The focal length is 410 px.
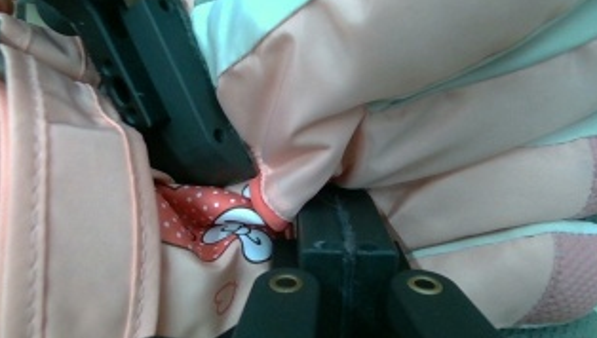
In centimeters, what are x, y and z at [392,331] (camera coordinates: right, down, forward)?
(1.6, 2.8, 7.0)

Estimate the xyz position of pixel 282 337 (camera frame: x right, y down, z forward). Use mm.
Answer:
(-2, 23, 56)

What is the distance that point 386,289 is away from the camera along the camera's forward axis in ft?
0.243

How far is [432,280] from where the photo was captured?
0.227ft

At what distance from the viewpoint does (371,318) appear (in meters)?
0.075

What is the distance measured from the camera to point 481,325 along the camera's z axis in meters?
0.058

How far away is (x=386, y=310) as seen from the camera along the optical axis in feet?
0.219

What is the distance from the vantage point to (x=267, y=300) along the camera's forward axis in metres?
0.063

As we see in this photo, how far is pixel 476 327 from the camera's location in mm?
57

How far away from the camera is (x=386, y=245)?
75 mm

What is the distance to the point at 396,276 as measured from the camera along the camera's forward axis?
0.230 feet

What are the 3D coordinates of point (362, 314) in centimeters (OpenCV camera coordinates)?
(1.2, 2.7, 7.5)
